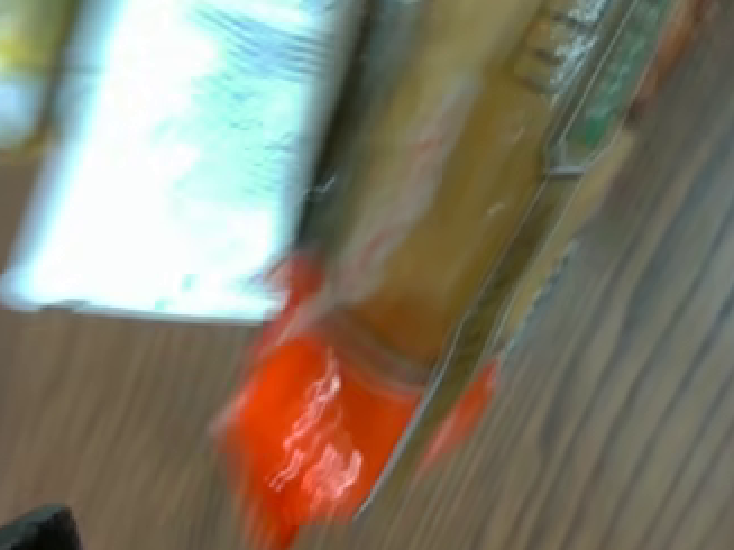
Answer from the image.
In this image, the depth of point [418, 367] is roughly 155 mm.
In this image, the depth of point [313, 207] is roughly 181 mm.
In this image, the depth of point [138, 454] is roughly 258 mm.
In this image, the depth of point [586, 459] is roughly 222 mm.
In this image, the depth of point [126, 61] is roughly 182 mm.
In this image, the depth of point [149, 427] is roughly 253 mm.
